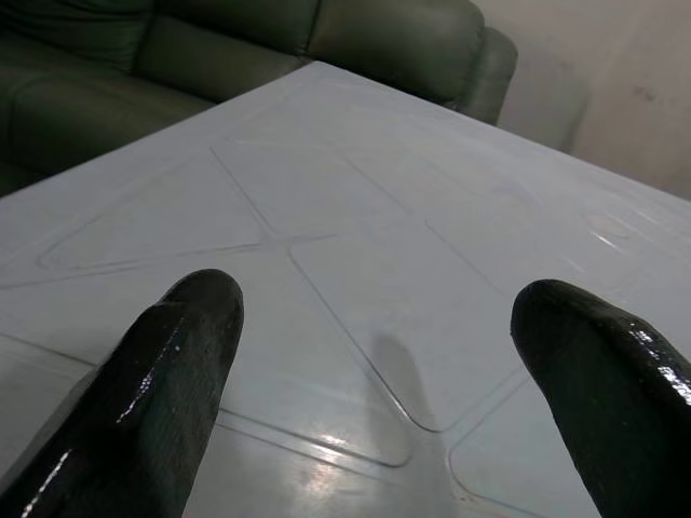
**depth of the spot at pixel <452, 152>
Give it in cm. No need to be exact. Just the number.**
50

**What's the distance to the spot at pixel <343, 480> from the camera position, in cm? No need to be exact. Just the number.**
11

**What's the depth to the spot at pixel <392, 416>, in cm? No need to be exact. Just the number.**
14

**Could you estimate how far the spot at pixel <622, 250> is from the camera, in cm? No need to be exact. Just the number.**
39

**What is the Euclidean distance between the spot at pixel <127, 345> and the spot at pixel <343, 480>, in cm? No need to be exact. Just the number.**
7

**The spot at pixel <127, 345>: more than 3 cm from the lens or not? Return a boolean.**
true

